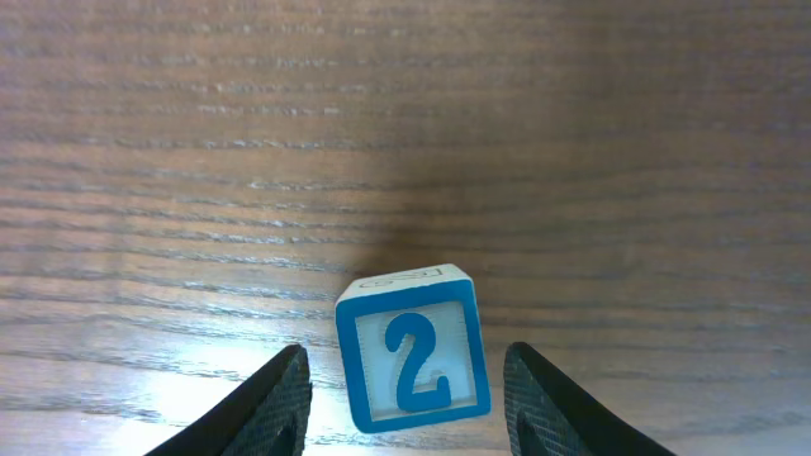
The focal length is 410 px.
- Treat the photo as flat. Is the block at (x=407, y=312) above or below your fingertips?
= above
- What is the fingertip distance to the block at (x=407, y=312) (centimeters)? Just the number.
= 2.0
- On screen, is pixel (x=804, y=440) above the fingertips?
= no
